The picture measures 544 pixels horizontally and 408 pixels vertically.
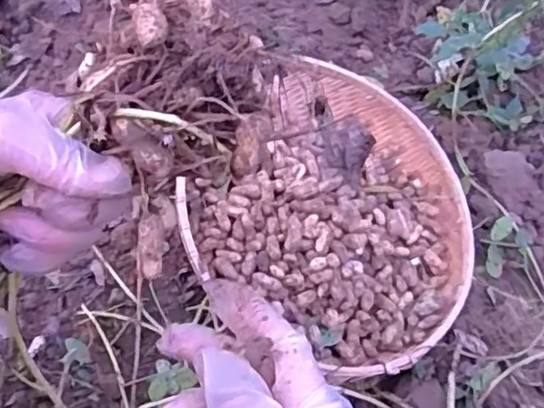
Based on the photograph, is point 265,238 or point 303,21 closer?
point 265,238

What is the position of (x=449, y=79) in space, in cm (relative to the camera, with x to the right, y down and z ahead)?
(27.1, -19.0, 96.2)

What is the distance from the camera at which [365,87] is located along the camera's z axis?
0.836 metres

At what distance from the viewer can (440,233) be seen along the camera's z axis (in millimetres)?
806

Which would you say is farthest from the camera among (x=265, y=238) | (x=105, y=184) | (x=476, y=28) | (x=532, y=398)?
(x=476, y=28)

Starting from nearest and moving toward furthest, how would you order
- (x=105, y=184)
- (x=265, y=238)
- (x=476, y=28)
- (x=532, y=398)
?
(x=105, y=184), (x=265, y=238), (x=532, y=398), (x=476, y=28)

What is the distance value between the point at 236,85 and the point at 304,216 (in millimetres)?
430

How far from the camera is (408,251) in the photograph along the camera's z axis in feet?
2.554

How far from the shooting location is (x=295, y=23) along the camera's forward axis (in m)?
0.996

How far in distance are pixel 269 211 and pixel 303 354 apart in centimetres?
44.2

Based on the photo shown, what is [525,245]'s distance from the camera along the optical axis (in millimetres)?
864

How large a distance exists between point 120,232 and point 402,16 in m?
0.621

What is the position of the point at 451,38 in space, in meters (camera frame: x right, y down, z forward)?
(0.282, -0.260, 0.990)

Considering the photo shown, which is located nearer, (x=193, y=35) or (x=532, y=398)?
(x=193, y=35)

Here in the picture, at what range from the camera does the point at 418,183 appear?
0.825 m

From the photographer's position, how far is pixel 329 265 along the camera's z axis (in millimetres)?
683

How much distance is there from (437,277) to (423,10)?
1.688ft

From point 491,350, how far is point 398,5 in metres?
0.589

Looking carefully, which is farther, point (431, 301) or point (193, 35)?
point (431, 301)

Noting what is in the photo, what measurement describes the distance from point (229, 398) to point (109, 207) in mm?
113

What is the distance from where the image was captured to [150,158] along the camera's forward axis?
0.274 metres

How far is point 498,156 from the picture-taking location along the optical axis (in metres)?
0.895

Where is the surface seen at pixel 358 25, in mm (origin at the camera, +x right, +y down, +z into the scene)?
(142, -294, 1030)
